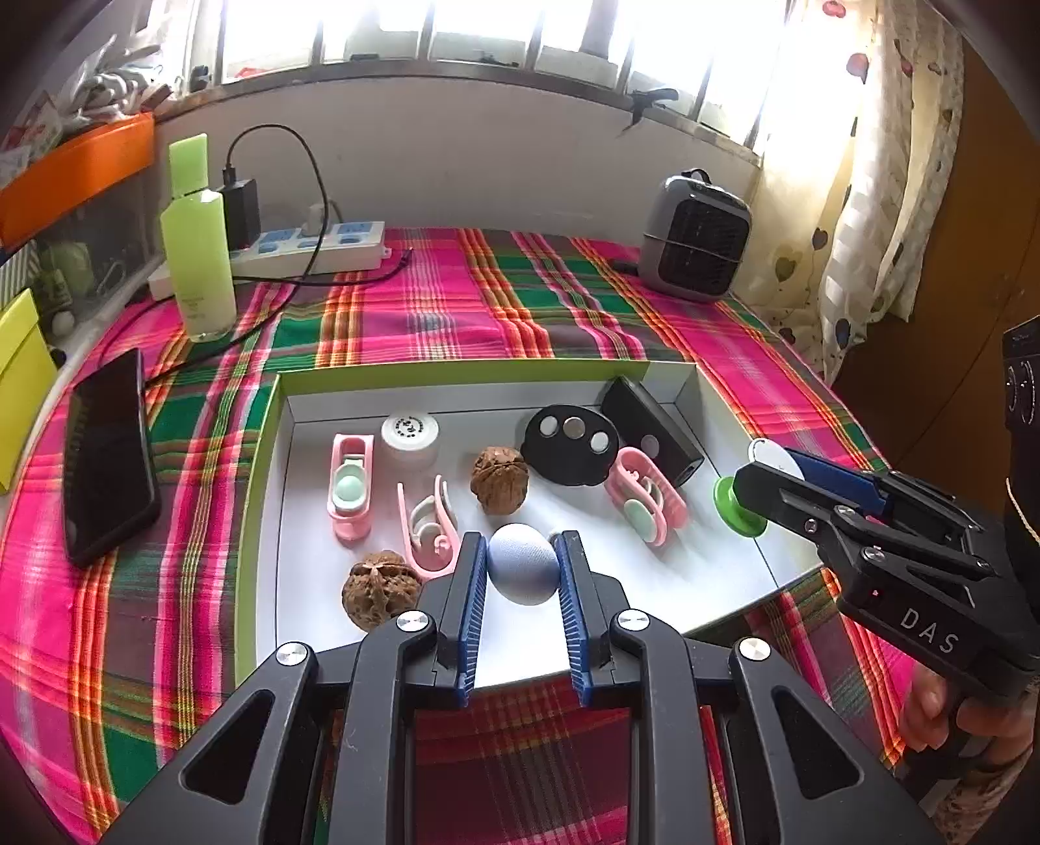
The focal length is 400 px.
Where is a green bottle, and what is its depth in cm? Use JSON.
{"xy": [203, 286], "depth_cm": 19.8}
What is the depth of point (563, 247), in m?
0.437
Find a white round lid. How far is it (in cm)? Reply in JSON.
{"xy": [764, 450], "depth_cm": 14.7}
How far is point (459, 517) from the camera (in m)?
0.175
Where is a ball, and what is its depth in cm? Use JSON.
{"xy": [521, 558], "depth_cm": 10.9}
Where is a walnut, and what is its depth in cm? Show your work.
Position in the image: (500, 470)
Opposite edges: (495, 514), (504, 446)
Size in the image = sqrt((504 - 495)^2 + (514 - 446)^2) = 69 px
True size ≈ 2.9 cm
Distance from the camera = focal length * true size / size in the image = 400 * 2.9 / 69 = 16.8 cm
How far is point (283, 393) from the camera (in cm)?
17.0
